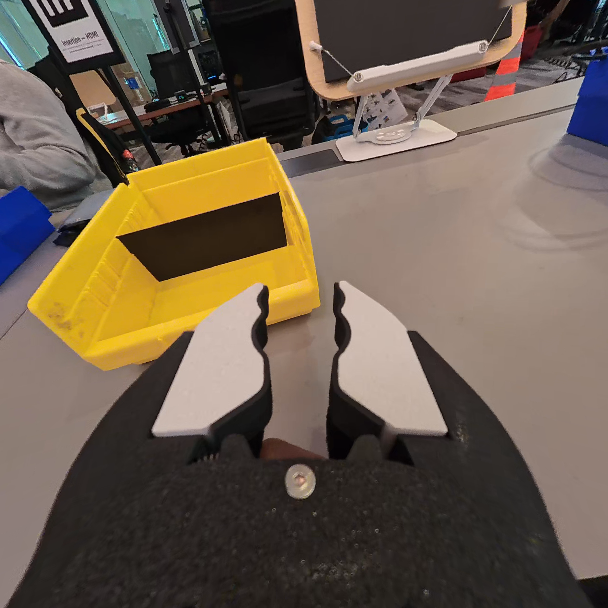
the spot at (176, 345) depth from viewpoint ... 8.6 cm.
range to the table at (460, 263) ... 27.5 cm.
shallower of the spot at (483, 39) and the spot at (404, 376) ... The spot at (404, 376).
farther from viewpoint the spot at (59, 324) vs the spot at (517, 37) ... The spot at (517, 37).
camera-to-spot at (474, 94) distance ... 286.2 cm.
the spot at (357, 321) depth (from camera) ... 9.7 cm.
